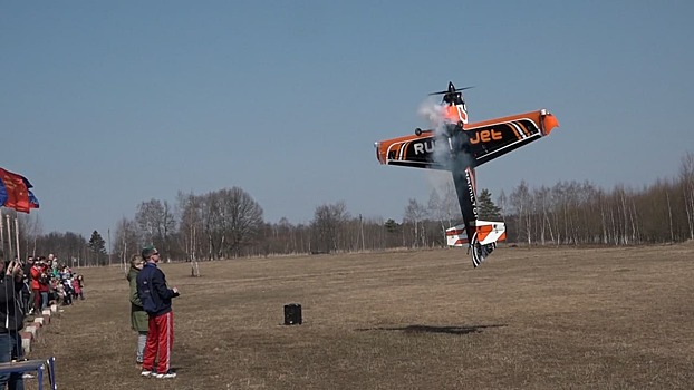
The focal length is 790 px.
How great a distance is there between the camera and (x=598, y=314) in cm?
2069

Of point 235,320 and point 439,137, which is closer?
point 439,137

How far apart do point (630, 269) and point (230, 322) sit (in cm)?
2539

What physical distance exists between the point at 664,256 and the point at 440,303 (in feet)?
105

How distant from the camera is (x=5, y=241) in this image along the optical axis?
12852 millimetres

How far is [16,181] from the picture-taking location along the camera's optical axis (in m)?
13.9

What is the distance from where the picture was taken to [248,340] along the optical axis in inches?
752

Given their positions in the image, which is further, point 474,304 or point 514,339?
point 474,304

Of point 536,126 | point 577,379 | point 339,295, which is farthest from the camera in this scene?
point 339,295

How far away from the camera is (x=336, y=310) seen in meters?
26.9

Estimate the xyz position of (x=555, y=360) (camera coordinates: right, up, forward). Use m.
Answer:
(3.57, -2.85, 13.52)

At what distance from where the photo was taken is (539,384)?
11.4 m

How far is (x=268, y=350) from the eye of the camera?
17.0 meters

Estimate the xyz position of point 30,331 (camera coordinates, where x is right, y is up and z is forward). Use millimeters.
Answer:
(-7970, -3444, 19828)

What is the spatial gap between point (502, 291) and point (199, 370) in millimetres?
18947

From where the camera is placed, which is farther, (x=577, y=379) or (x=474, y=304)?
(x=474, y=304)

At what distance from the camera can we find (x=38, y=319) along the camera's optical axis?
23.9 metres

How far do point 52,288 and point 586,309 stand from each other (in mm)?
24129

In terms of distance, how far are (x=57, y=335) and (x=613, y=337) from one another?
14.6m

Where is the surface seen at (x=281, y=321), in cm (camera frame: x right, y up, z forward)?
(-199, -385, 2394)

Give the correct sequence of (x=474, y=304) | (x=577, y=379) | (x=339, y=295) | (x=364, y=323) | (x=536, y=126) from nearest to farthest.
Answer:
(x=577, y=379) < (x=536, y=126) < (x=364, y=323) < (x=474, y=304) < (x=339, y=295)

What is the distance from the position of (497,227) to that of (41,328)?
14.1 metres

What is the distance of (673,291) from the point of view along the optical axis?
26.5 meters
